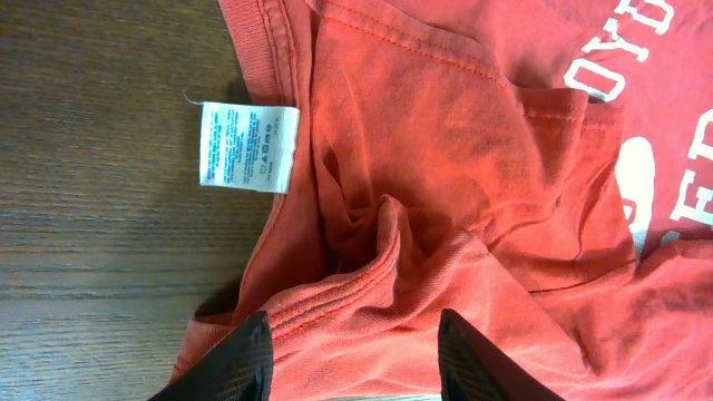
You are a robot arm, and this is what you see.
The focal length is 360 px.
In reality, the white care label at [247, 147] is 3.7 cm wide.
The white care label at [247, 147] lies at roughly 14.6 cm from the camera.
